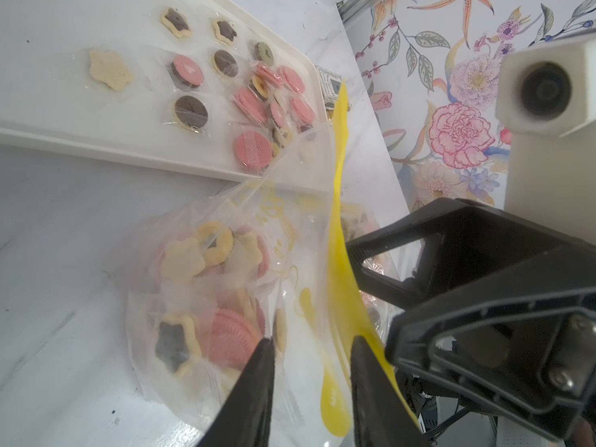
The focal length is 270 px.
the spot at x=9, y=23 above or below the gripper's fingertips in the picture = above
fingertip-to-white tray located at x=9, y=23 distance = 10.8in
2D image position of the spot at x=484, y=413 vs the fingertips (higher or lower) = lower
